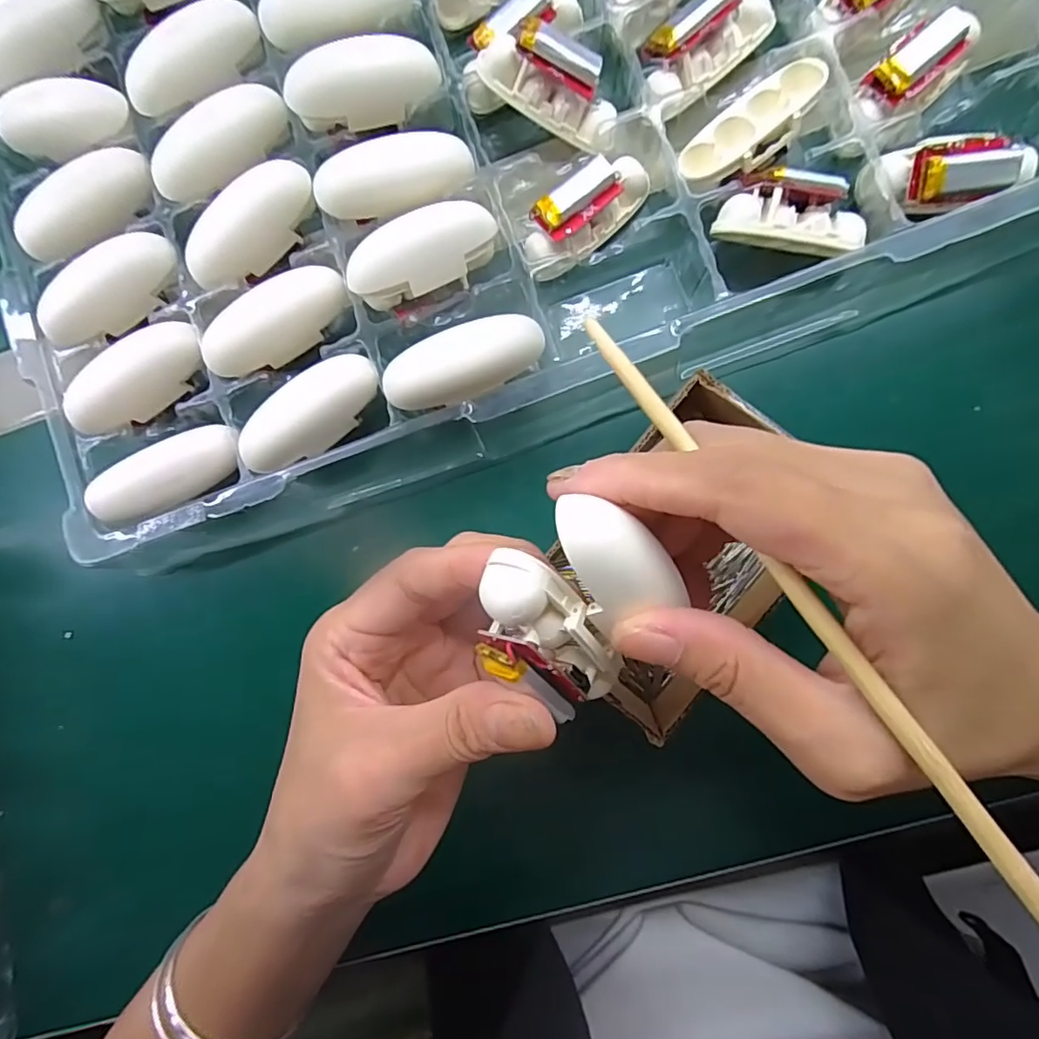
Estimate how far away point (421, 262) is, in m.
0.218
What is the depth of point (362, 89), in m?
0.227
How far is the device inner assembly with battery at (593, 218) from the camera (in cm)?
24.3
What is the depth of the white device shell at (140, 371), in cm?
24.5
